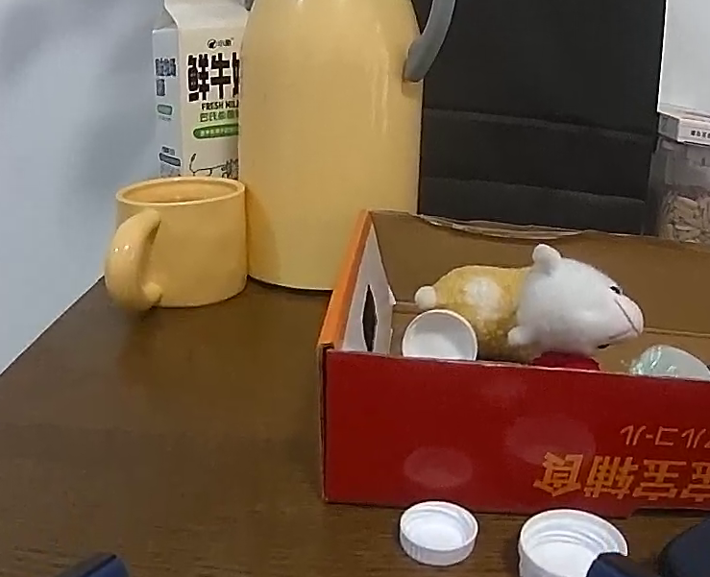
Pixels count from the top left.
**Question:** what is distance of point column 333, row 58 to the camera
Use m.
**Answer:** Around 0.477 meters.

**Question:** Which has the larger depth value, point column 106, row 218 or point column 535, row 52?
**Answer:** Point column 106, row 218.

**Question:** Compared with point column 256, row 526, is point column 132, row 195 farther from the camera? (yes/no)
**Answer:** Yes.

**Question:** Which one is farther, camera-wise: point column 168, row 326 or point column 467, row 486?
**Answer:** Point column 168, row 326.

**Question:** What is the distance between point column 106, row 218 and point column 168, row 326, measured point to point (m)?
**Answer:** Around 0.388 meters.

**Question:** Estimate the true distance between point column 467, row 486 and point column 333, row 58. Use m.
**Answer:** Around 0.317 meters.

